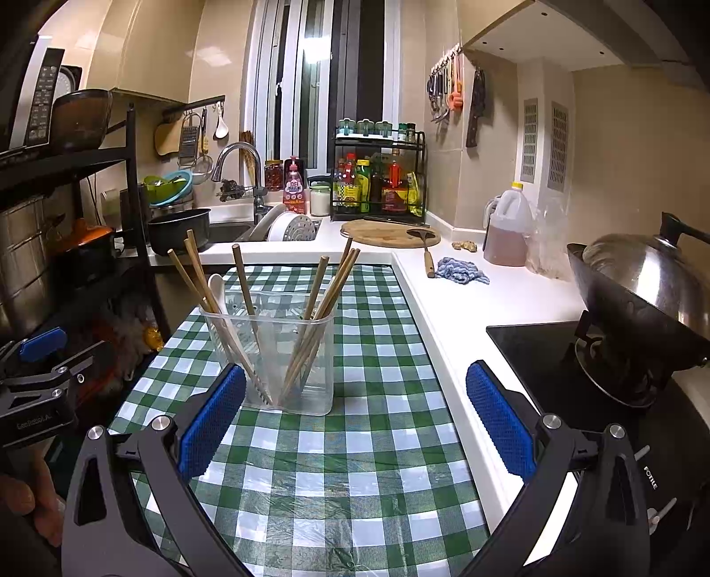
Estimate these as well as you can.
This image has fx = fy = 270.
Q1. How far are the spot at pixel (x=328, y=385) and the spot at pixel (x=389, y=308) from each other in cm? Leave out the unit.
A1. 30.2

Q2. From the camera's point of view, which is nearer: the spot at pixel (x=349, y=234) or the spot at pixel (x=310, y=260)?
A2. spot at pixel (x=310, y=260)

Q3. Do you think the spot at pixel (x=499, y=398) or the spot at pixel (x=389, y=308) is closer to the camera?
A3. spot at pixel (x=499, y=398)

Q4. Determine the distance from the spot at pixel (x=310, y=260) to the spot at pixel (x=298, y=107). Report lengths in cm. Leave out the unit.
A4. 93.3

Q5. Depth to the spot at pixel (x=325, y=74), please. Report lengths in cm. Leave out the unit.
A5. 105.3

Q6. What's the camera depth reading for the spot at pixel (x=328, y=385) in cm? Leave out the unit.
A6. 31.6

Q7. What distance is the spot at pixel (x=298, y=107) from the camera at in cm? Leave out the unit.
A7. 113.8

